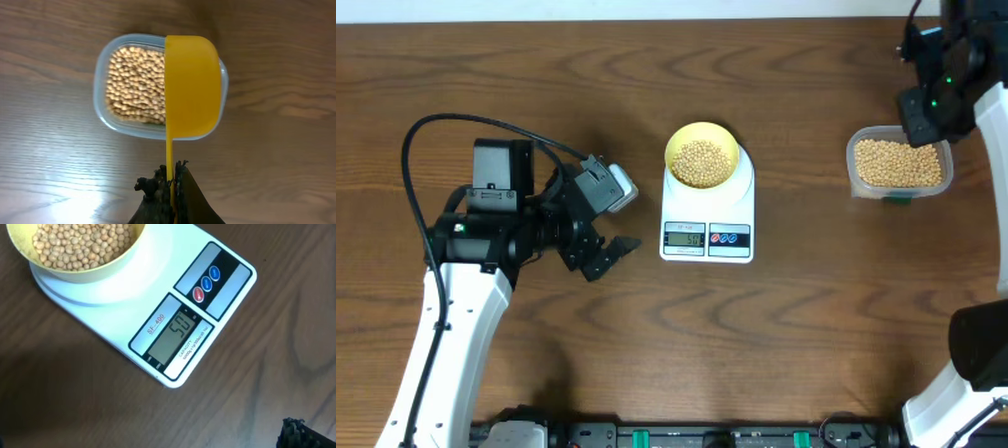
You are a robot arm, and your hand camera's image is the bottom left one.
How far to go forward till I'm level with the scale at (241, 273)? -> approx. 22.5cm
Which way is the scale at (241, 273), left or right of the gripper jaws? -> right
